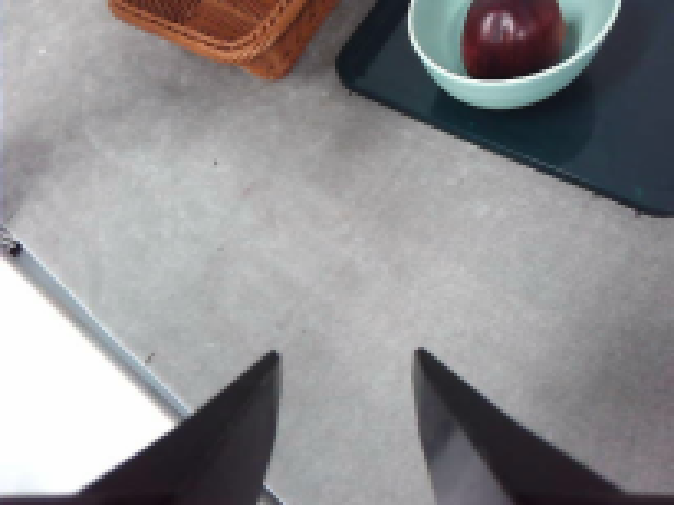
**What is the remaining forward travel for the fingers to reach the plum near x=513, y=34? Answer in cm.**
19.8 centimeters

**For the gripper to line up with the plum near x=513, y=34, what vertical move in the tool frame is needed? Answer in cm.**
8.9 centimeters up

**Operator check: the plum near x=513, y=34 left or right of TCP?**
Right

